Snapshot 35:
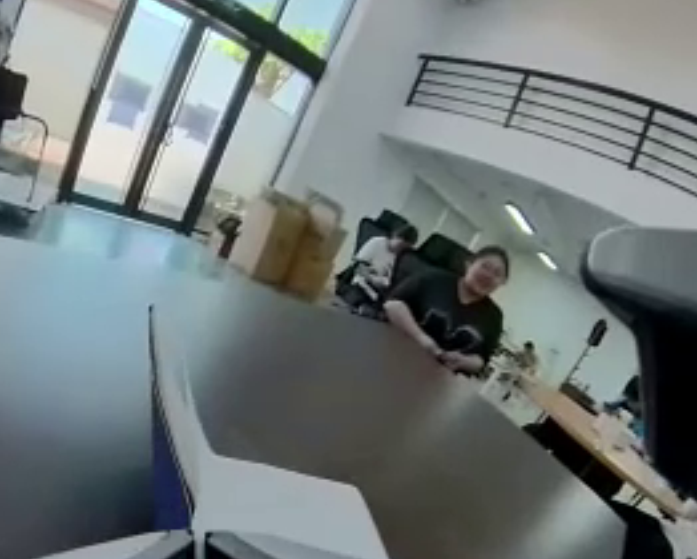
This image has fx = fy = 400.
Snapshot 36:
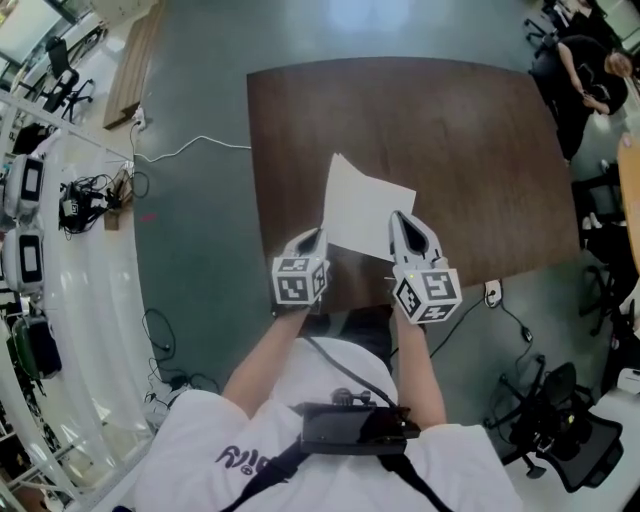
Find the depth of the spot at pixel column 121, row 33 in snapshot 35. 3.46 metres.
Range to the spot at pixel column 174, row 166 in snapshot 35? 4.57 metres.
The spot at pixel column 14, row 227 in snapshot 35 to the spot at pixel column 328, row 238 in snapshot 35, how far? 3.54 metres.
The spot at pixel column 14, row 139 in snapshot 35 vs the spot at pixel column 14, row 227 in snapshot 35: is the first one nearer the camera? No.
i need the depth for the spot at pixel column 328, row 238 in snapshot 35 5.10 metres.
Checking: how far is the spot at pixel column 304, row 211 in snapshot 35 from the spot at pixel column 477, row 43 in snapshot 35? 3.66 metres.
